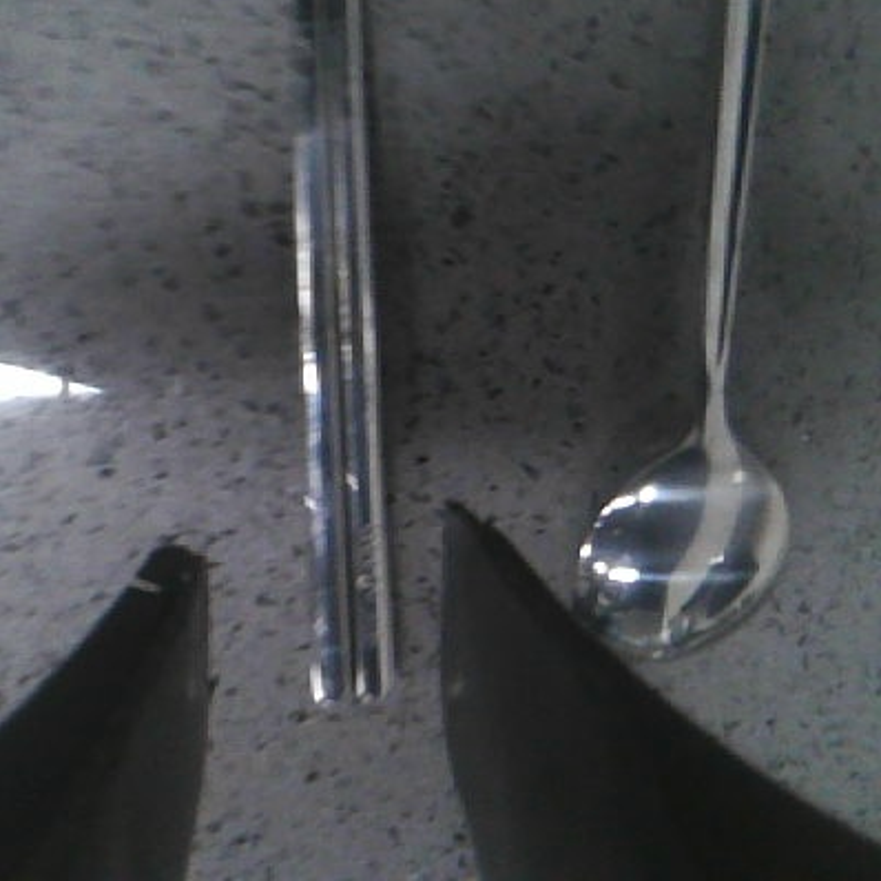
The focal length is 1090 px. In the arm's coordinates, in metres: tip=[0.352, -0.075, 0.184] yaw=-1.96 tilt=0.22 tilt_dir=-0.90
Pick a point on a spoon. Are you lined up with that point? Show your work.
Spoon: pixel (682, 550)
Spot straight below the gripper: (287, 443)
Gap right in the picture ≈ 0.070 m
Gap up in the picture ≈ -0.023 m
Picture right, in the arm's axes = (cos(yaw), sin(yaw)) = (cos(-1.96), sin(-1.96)) = (-0.379, -0.925)
Picture up, in the arm's axes = (-sin(yaw), cos(yaw)) = (0.925, -0.379)
Move = gap right · picture right + gap up · picture up = 0.070 · (-0.379, -0.925) + (-0.023) · (0.925, -0.379) = (-0.048, -0.056) m
Target = tip + move = (0.352, -0.075) + (-0.048, -0.056) = (0.304, -0.131) m
Length of the move = √((-0.048)² + (-0.056)²) = 0.074 m
Lined up (within 0.02 m)? 0.074 ≥ 0.02, so no
